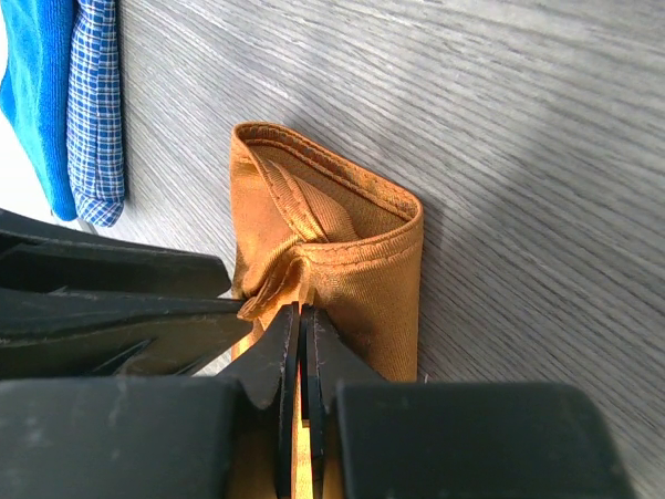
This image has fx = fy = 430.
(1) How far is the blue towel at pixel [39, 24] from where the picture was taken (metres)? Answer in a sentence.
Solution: The distance from the camera to the blue towel at pixel [39, 24] comes out to 0.235 m.
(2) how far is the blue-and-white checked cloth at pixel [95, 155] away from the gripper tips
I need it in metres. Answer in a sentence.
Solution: The gap between the jaw tips and the blue-and-white checked cloth is about 0.199 m.
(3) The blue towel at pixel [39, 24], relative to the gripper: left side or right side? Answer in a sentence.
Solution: To center on the blue towel at pixel [39, 24], the arm must translate left.
